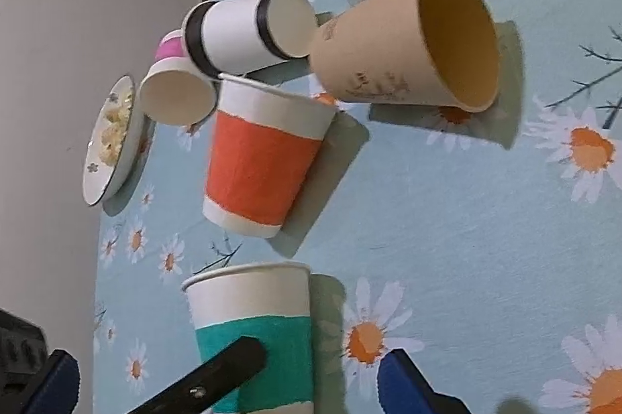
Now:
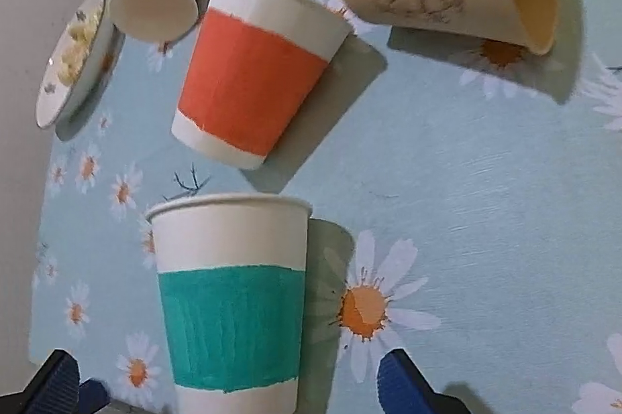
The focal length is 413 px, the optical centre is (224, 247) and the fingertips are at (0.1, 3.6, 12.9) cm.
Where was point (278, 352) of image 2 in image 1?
[294, 381]
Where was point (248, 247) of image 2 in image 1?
[261, 303]
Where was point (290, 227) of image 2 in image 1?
[293, 284]
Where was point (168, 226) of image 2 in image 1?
[198, 293]
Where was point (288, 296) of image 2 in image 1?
[297, 338]
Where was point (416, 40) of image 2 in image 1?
[390, 111]
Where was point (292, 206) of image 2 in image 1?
[293, 269]
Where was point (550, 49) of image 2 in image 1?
[493, 102]
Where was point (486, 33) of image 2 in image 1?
[436, 103]
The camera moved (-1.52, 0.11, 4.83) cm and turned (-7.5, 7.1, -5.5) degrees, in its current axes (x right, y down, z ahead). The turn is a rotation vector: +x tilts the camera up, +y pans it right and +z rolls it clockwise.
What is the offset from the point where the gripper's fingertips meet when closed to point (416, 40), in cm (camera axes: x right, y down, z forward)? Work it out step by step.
Same point in image 1: (390, 111)
Lens distortion: too large to triangulate
Estimated depth ≈ 16.7 cm
Right of the camera ≈ 9.4 cm
Down from the camera ≈ -10.1 cm
Offset = (right, down, depth) − fingertips = (9.4, -10.1, 16.7) − (0.1, 3.6, 12.9) = (9.3, -13.7, 3.8) cm
Between the fingers? no
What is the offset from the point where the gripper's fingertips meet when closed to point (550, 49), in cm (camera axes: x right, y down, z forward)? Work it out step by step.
Same point in image 1: (493, 102)
Lens distortion: too large to triangulate
Estimated depth ≈ 11.5 cm
Right of the camera ≈ 13.5 cm
Down from the camera ≈ -8.2 cm
Offset = (right, down, depth) − fingertips = (13.5, -8.2, 11.5) − (0.1, 3.6, 12.9) = (13.4, -11.8, -1.4) cm
Between the fingers? no
